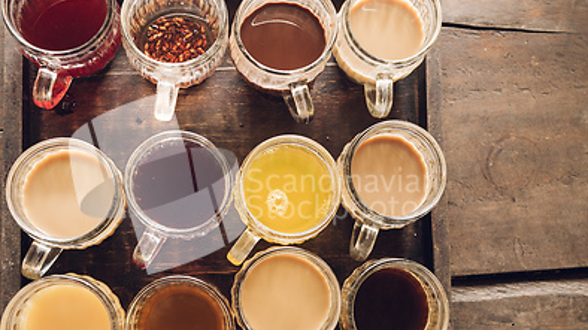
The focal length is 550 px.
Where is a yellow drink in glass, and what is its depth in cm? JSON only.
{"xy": [288, 188], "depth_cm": 29.4}
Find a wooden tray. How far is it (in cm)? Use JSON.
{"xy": [235, 135], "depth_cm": 30.6}
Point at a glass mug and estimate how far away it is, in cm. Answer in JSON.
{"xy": [61, 23], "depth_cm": 29.9}
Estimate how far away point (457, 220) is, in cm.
34.0
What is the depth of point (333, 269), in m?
0.305
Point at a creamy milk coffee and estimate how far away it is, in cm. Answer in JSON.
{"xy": [66, 327], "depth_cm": 29.5}
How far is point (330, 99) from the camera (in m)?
0.308
